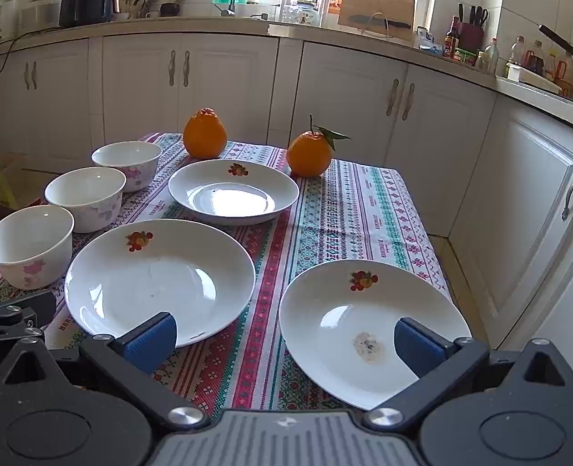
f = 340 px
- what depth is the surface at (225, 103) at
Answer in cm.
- 122.8 centimeters.
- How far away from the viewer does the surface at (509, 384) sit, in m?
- 0.058 meters.
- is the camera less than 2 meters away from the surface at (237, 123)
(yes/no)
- Yes.
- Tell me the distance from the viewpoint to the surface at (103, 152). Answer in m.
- 0.473 meters.
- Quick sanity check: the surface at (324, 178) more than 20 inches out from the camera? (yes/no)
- Yes.
